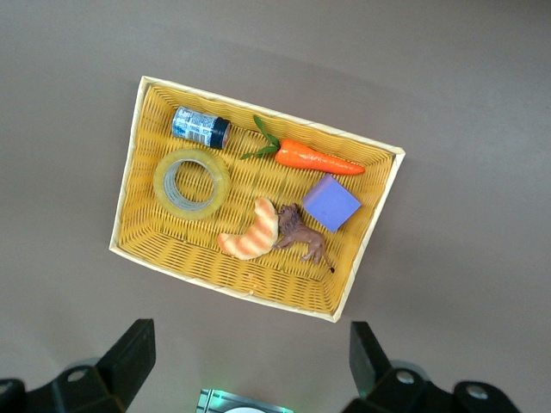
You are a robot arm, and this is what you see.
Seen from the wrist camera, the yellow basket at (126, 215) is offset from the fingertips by 22.0cm to the left.
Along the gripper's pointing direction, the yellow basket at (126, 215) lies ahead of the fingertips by 35.5cm.
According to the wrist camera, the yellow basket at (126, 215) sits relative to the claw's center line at 0.7cm up.
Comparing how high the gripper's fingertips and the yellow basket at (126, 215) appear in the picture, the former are lower.
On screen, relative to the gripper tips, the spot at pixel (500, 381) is lower.
